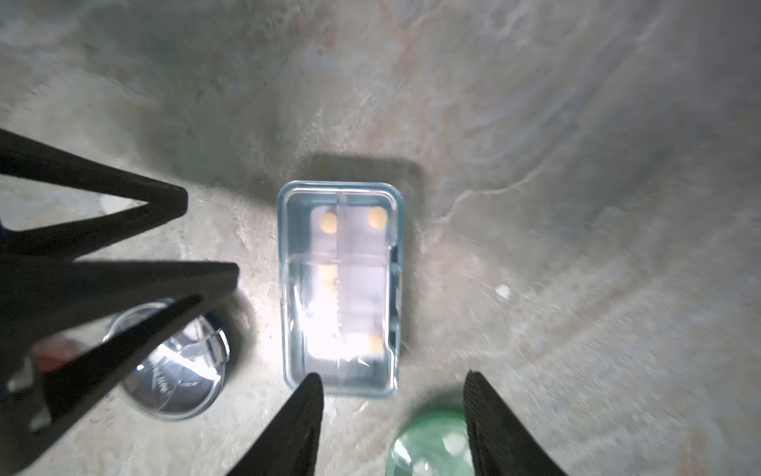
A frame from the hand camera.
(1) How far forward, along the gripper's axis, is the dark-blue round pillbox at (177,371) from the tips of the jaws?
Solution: Approx. 4.9 centimeters
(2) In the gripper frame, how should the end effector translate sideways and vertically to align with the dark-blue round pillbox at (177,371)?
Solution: Left: 13.1 centimeters, down: 5.7 centimeters
